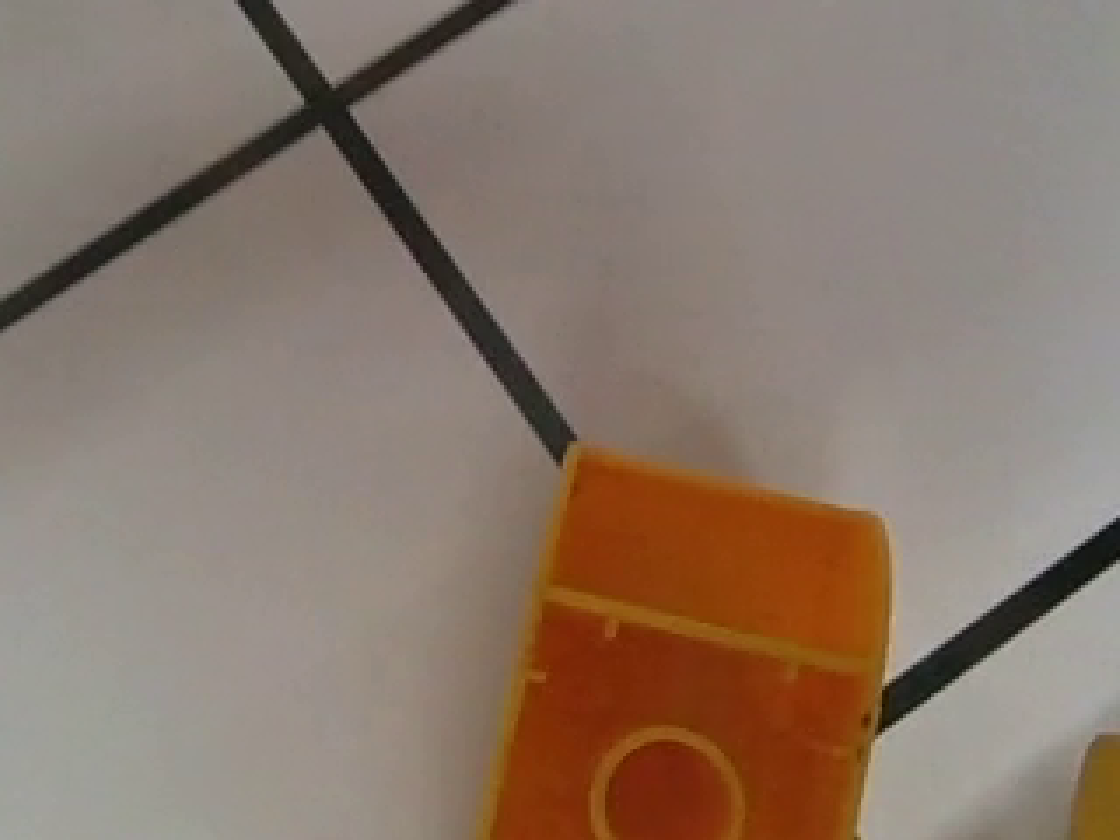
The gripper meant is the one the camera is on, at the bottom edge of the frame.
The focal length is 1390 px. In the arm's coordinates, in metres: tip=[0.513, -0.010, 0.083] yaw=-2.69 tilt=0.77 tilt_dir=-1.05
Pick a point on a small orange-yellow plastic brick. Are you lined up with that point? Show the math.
Small orange-yellow plastic brick: pixel (666, 806)
Spot straight below the gripper: (505, 807)
Gap right in the picture ≈ 0.014 m
Gap up in the picture ≈ 0.000 m
Picture right, in the arm's axes = (cos(yaw), sin(yaw)) = (cos(-2.69), sin(-2.69)) = (-0.900, -0.436)
Picture up, in the arm's axes = (-sin(yaw), cos(yaw)) = (0.436, -0.900)
Move = gap right * picture right + gap up * picture up = 0.014 * (-0.900, -0.436) + 0.000 * (0.436, -0.900) = (-0.013, -0.006) m
New position = tip + move = (0.513, -0.010) + (-0.013, -0.006) = (0.500, -0.016) m
Length of the move = sqrt((-0.013)^2 + (-0.006)^2) = 0.014 m
Lined up (within 0.02 m)? 0.014 < 0.02, so yes
